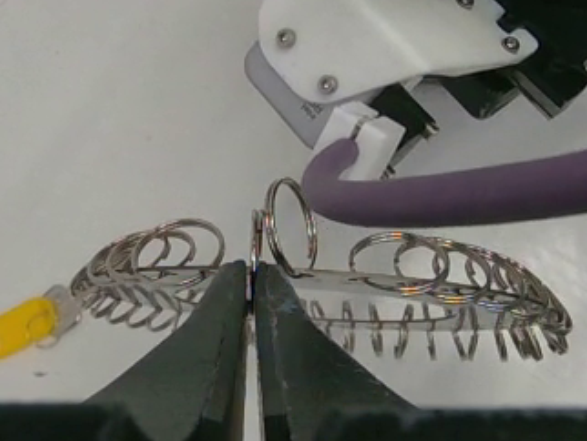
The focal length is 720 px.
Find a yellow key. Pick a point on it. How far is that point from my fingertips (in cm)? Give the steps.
Where the fingertips would meet: pixel (251, 277), depth: about 14.9 cm
Yellow key: pixel (15, 328), depth: about 36.8 cm
Ahead = object depth - fingertip depth = 36.8 - 14.9 = 21.9 cm
Right of the fingertips: about -12.4 cm
Down from the fingertips: about 5.2 cm
Distance = sqrt(ahead^2 + right^2 + down^2) = sqrt(21.9^2 + (-12.4)^2 + 5.2^2) = 25.7 cm
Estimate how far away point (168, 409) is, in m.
0.076
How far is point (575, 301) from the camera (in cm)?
30.9
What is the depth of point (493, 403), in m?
0.308
